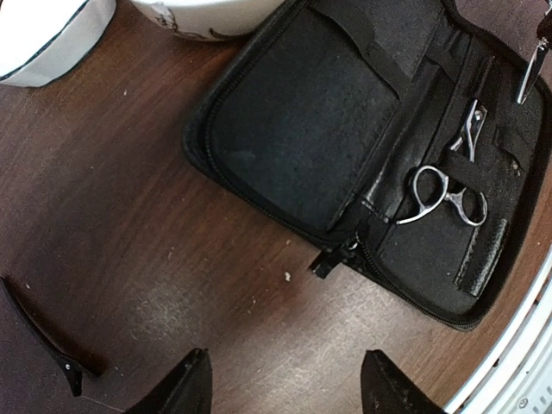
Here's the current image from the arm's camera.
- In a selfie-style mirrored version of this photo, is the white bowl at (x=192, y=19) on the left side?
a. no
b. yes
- a.
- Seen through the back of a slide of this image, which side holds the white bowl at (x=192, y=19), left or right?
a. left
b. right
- b.
